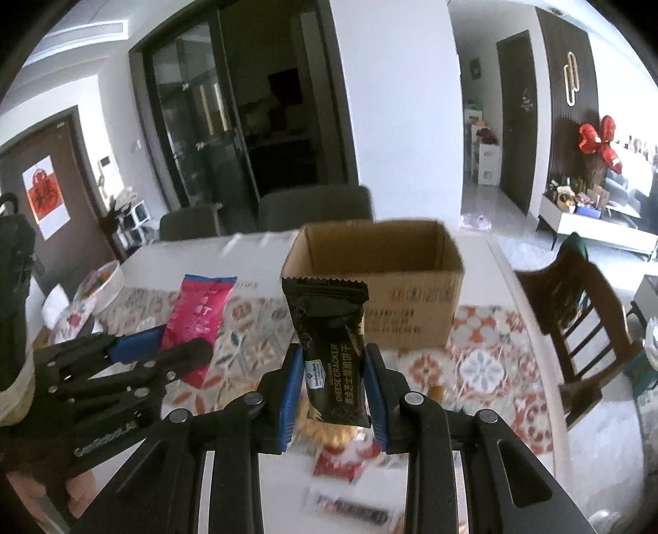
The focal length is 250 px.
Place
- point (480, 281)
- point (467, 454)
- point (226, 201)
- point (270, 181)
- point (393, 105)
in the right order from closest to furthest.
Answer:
point (467, 454)
point (480, 281)
point (393, 105)
point (226, 201)
point (270, 181)

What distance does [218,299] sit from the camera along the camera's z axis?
149 millimetres

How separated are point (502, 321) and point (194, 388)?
1.816ft

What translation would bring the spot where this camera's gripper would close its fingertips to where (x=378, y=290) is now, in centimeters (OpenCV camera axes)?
(5.3, -2.8, 17.1)

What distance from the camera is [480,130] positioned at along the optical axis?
8.614 feet

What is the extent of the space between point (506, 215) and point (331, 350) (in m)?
2.860

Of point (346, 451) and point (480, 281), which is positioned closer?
point (346, 451)

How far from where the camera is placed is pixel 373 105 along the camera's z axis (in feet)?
3.441

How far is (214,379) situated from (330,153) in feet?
4.746

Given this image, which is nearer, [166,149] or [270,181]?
[166,149]

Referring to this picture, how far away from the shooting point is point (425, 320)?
0.324 metres

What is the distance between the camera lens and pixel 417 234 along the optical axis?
39.9 centimetres

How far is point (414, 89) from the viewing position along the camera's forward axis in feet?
3.111

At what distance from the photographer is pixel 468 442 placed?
62 millimetres

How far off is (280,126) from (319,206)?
8.521ft

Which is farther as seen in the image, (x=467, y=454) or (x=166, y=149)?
(x=166, y=149)

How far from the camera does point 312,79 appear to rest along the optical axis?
3.755 feet

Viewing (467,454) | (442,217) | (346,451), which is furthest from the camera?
(442,217)

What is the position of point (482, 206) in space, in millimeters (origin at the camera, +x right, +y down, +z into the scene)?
(1671, -862, 2396)

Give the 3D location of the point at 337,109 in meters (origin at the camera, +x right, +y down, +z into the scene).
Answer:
(0.022, -0.919, 1.113)

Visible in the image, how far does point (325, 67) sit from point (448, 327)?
1.452m

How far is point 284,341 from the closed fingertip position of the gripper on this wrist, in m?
0.318

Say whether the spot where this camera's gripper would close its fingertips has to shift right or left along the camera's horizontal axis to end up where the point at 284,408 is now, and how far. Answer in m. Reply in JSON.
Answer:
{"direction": "left", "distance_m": 0.017}

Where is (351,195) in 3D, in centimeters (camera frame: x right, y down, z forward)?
(5.1, -25.5, 70.6)

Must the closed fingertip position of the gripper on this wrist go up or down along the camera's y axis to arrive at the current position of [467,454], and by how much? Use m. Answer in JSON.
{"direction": "down", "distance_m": 0.020}

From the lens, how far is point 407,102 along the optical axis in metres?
1.005

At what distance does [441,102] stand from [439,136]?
190 millimetres
